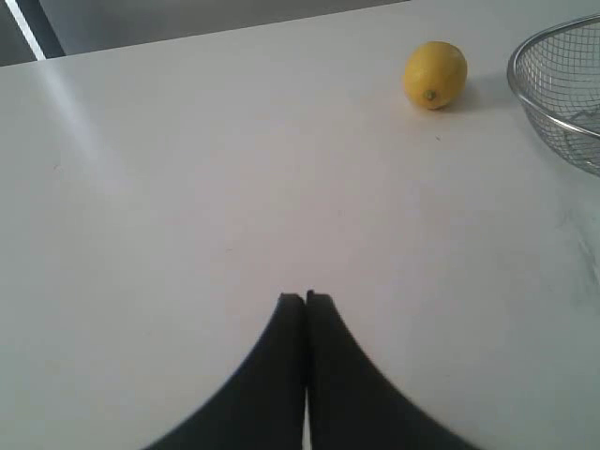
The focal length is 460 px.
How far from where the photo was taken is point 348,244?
32.0 centimetres

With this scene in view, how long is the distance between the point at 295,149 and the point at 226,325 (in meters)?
0.190

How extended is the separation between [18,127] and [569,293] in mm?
553

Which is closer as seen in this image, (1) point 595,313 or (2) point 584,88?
(1) point 595,313

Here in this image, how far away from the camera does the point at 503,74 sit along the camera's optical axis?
1.544ft

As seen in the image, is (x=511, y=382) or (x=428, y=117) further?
(x=428, y=117)

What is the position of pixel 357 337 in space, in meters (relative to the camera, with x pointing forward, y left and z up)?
(0.263, -0.034, -0.076)

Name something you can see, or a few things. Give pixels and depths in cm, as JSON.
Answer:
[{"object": "basket", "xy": [567, 84], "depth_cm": 40.2}, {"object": "lemon", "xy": [435, 75], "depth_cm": 40.1}]

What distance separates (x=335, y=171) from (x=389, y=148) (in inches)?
2.15

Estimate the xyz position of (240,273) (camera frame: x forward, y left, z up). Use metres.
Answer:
(0.312, 0.039, -0.047)

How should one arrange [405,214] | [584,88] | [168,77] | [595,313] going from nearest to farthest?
[595,313]
[405,214]
[584,88]
[168,77]

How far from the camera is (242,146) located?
435mm

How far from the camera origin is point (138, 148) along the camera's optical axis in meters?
0.455

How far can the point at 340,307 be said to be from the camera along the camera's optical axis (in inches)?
11.05

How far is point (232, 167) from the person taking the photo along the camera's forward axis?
16.12 inches

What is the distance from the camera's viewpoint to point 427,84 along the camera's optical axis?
408 millimetres

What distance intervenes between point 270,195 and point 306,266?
0.085m

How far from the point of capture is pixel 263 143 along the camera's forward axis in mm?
432
